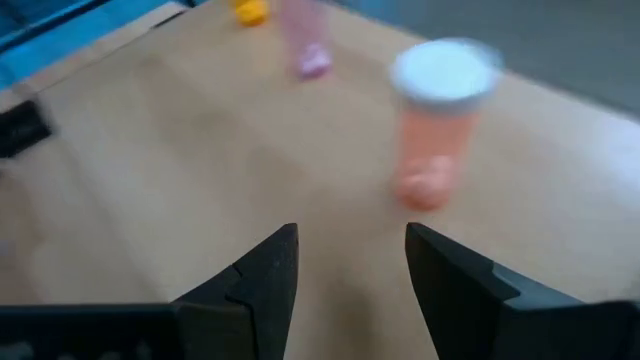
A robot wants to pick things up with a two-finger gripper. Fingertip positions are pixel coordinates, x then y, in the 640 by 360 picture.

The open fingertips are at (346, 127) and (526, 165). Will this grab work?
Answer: Yes

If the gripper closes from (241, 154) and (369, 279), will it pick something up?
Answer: No

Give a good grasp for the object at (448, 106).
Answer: [[364, 128], [505, 147]]

